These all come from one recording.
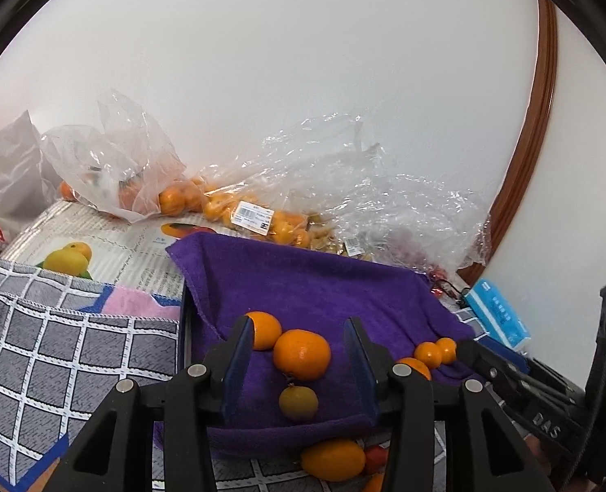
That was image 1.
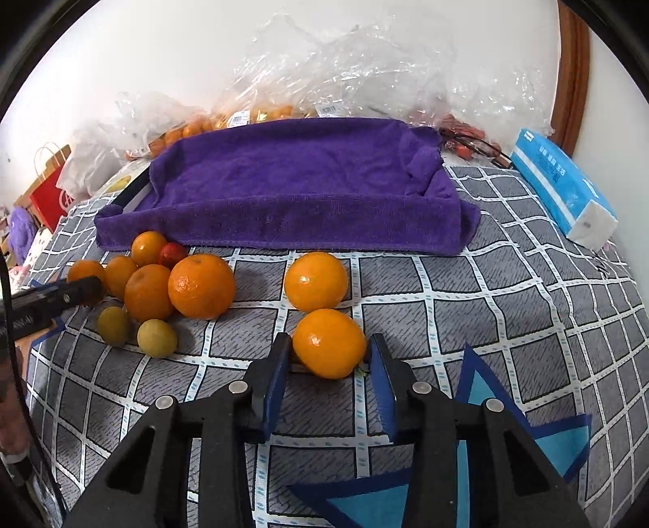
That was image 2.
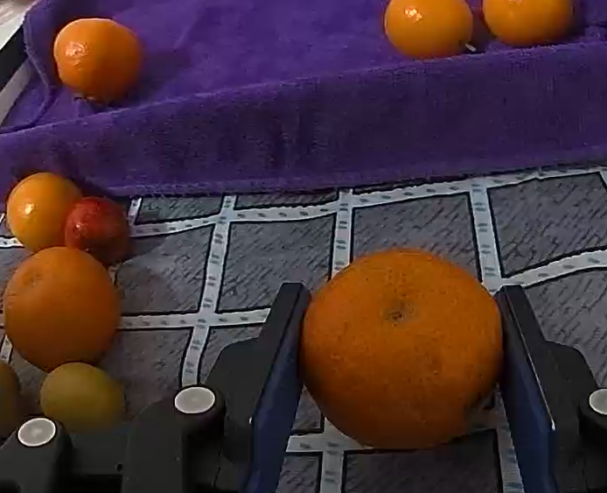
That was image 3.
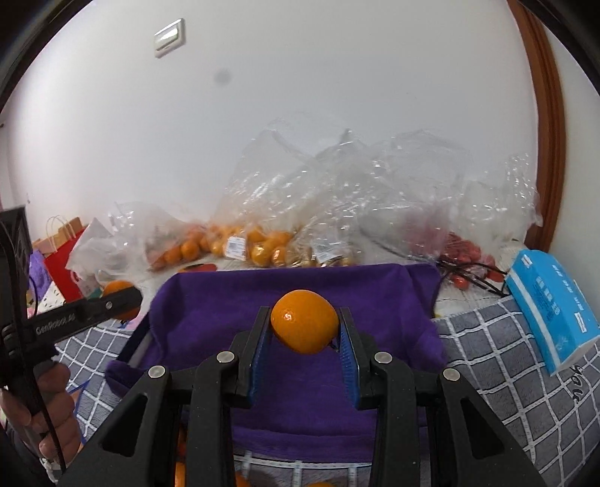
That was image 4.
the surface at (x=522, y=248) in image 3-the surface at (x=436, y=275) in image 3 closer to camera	surface at (x=436, y=275) in image 3
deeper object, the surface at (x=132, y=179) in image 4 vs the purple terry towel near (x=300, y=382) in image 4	surface at (x=132, y=179) in image 4
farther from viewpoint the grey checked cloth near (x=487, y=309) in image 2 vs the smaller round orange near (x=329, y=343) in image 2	grey checked cloth
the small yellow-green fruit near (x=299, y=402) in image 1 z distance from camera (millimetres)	138
